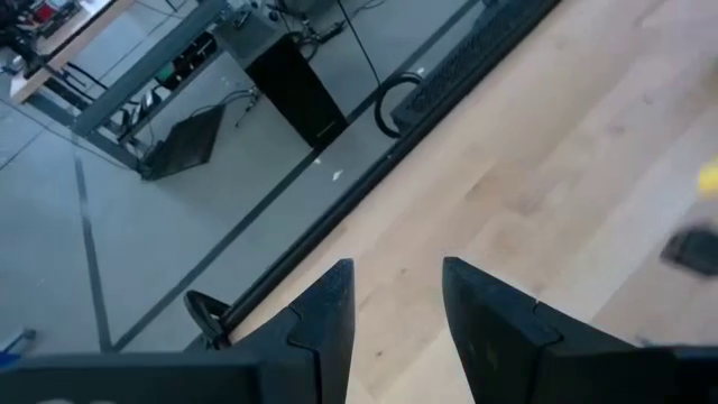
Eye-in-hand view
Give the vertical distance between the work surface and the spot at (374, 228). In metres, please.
~0.000 meters

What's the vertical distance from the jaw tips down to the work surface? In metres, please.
~0.303 meters

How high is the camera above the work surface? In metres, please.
~0.400 meters

